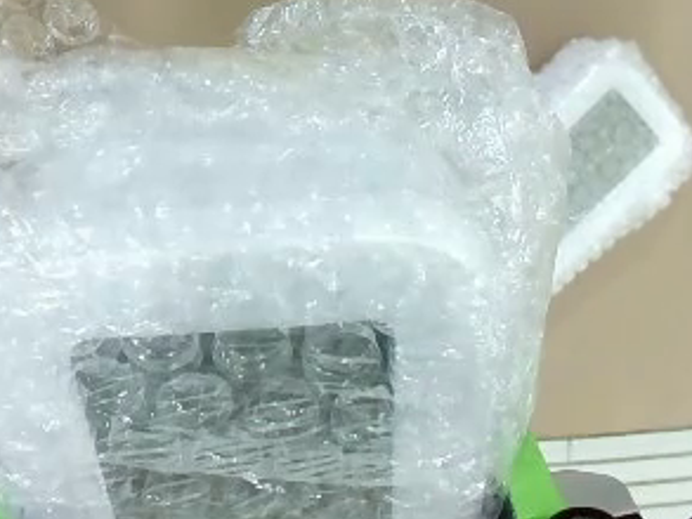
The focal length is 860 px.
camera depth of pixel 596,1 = 0.429 meters
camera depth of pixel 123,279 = 0.095 meters
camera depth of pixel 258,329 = 0.101 meters
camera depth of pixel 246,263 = 0.096 meters
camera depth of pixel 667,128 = 0.404 meters
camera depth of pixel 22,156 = 0.098 meters
